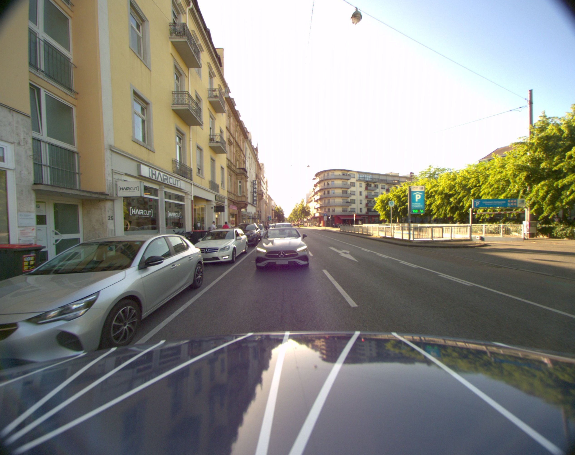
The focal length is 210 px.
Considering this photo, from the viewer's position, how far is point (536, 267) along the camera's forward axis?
23.8ft

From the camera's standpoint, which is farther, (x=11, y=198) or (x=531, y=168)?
(x=531, y=168)

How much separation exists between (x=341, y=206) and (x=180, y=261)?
213 feet

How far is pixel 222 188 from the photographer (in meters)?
21.8

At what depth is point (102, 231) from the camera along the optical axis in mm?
7623

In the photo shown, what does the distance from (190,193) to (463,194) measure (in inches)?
1063

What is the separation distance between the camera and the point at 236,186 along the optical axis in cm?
2807

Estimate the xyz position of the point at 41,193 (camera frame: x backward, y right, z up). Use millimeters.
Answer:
(-5517, -6533, 907)

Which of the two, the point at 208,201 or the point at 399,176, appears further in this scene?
the point at 399,176

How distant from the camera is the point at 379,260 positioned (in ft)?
28.8

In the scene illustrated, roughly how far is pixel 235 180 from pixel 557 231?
29.4 m

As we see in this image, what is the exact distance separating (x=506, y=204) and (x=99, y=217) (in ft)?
75.1

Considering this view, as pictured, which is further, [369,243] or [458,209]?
[458,209]

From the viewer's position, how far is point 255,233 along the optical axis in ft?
47.5

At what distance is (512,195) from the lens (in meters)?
16.4

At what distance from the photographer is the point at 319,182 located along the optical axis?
72104mm

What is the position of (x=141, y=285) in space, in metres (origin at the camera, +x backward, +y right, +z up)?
(-3.17, -2.24, -0.88)

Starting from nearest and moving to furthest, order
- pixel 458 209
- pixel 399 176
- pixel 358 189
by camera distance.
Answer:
1. pixel 458 209
2. pixel 358 189
3. pixel 399 176

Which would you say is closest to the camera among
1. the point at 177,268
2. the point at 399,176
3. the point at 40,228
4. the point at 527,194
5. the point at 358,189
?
the point at 177,268

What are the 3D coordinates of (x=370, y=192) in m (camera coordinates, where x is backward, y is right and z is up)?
(-71.66, 28.78, 11.98)

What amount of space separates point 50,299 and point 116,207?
7.30 m

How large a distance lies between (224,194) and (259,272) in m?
17.0

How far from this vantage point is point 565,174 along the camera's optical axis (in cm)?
1258
